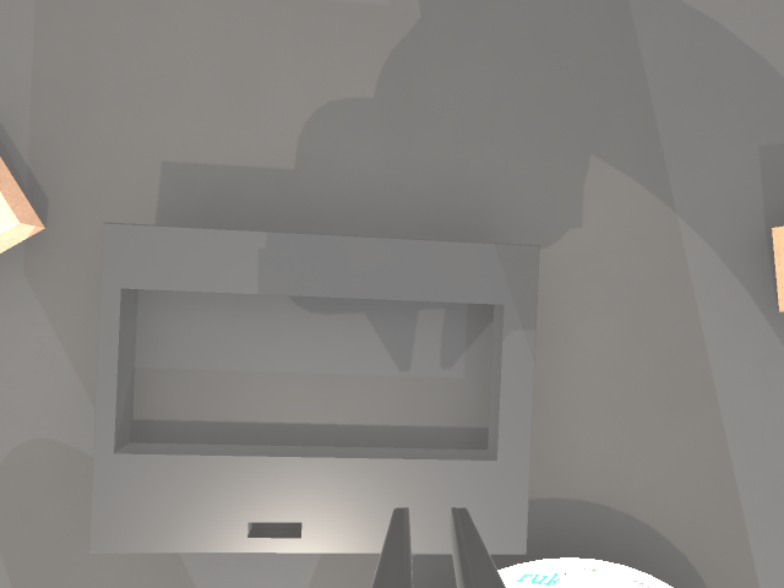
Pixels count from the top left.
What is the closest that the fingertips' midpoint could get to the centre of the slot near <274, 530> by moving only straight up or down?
roughly 0.047 m
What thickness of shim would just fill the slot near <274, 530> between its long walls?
roughly 0.005 m
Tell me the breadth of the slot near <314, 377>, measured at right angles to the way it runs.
roughly 0.051 m
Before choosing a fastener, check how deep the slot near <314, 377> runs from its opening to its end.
roughly 0.012 m
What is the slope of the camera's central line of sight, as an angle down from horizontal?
roughly 85 deg
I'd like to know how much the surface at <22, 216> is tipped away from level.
roughly 89 deg
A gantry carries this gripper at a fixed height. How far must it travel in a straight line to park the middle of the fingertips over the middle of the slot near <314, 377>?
roughly 0.042 m
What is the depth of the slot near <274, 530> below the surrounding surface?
roughly 0.007 m
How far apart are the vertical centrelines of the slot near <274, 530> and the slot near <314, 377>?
roughly 0.050 m
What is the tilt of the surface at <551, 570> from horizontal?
roughly 43 deg
